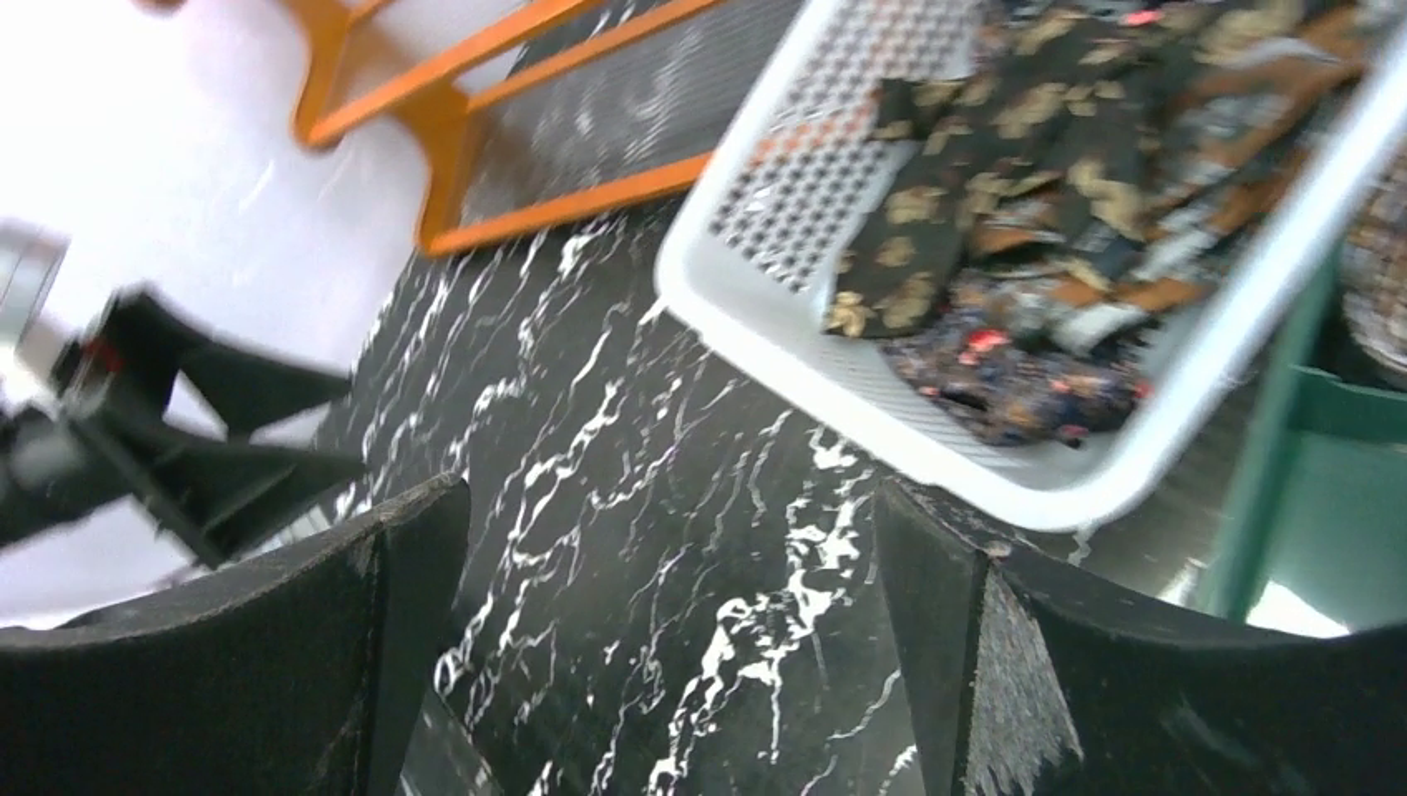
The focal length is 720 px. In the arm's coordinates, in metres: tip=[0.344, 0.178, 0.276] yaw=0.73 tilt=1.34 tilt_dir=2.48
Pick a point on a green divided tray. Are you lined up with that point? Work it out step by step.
Green divided tray: at (1311, 538)
Going straight down, the gripper lands at: (1002, 612)
Error right in the image ≈ 0.123 m
Error up in the image ≈ 0.017 m
Image right, in the arm's axes = (cos(yaw), sin(yaw)) = (cos(0.73), sin(0.73)) = (0.745, 0.667)
Image up, in the arm's axes = (-sin(yaw), cos(yaw)) = (-0.667, 0.745)
Move = error right · image right + error up · image up = 0.123 · (0.745, 0.667) + 0.017 · (-0.667, 0.745) = (0.080, 0.095) m
New position = tip + move = (0.344, 0.178) + (0.080, 0.095) = (0.424, 0.273) m
Length of the move = √(0.080² + 0.095²) = 0.124 m
Lined up (within 0.02 m)? 0.124 ≥ 0.02, so no
